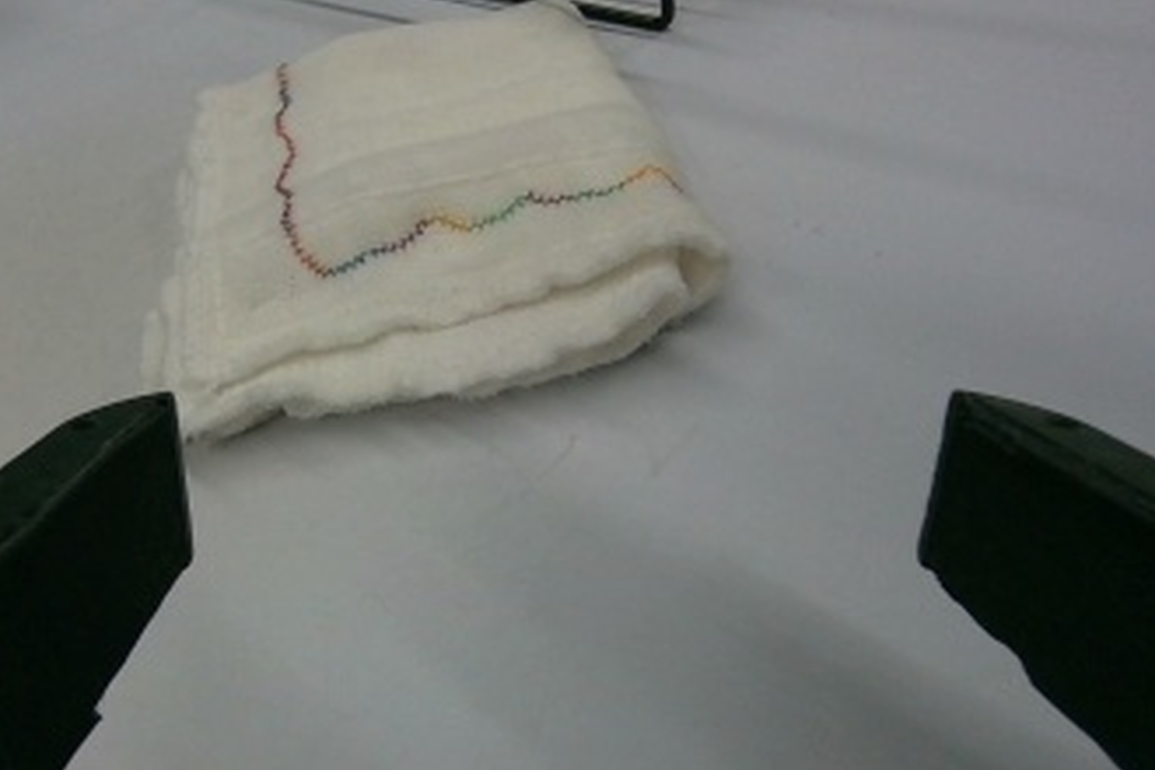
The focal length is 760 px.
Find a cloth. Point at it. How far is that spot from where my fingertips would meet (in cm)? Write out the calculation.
Where the fingertips would meet: at (541, 408), depth ≈ 11.2 cm
Cloth: at (449, 232), depth ≈ 18.8 cm
Forward = object depth − fingertip depth = 18.8 − 11.2 = 7.6 cm
Right of the fingertips ≈ -1.7 cm
Down from the fingertips ≈ -3.9 cm
Distance = √(forward² + right² + down²) = √(7.6² + (-1.7)² + (-3.9)²) = 8.7 cm
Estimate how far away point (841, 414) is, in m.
0.151
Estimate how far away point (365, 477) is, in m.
0.167
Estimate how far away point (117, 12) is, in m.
0.371
